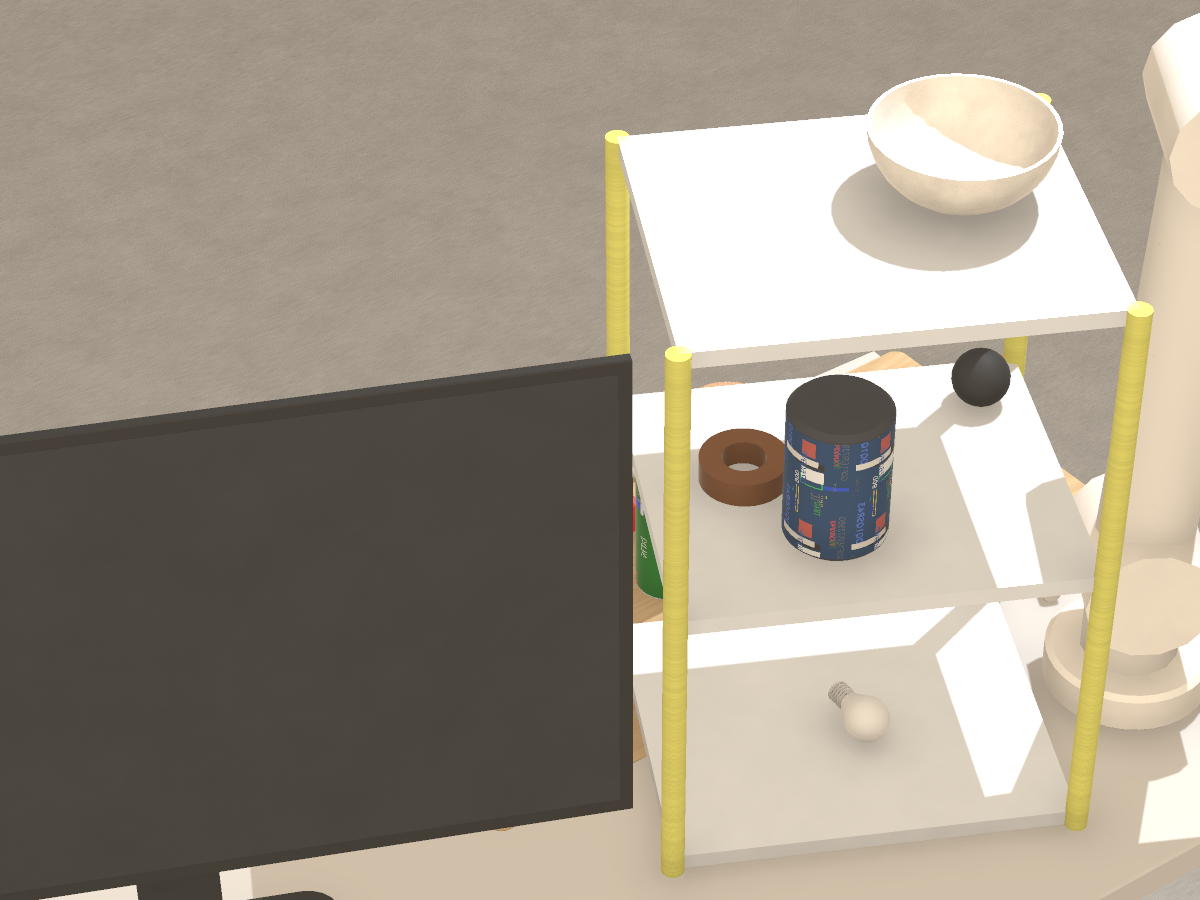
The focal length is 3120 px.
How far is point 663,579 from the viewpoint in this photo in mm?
2055

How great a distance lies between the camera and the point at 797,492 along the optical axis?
2.103m

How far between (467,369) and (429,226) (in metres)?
0.307

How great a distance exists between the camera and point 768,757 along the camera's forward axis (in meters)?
2.300

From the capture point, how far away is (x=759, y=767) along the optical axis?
229.2 cm

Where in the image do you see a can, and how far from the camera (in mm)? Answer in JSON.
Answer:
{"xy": [838, 467], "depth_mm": 2072}

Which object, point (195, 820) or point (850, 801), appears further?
point (850, 801)

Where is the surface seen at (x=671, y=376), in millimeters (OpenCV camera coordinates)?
(45, -46, 1942)

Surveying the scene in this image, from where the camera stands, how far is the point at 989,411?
2.256m

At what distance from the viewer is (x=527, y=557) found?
193.6 centimetres

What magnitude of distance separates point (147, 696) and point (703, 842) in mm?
477

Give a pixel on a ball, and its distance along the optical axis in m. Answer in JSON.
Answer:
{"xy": [981, 377], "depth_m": 2.231}

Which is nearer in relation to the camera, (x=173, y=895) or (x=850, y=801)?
(x=173, y=895)

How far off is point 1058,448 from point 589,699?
1699mm

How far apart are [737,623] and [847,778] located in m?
0.246

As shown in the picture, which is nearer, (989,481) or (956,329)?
(956,329)

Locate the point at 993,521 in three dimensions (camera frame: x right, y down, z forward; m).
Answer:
(0.273, 0.050, 2.160)

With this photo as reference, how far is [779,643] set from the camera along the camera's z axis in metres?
2.397

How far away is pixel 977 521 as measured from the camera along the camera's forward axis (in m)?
2.160
